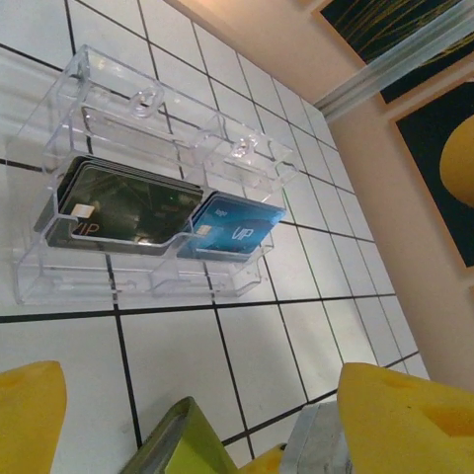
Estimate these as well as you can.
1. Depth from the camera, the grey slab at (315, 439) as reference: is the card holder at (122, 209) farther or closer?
farther
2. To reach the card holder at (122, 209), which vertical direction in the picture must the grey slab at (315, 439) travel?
up
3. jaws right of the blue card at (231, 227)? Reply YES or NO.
NO
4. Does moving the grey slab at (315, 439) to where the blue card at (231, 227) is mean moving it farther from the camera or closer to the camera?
farther
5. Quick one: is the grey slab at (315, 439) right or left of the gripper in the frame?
right
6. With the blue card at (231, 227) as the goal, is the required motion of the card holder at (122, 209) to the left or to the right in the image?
right
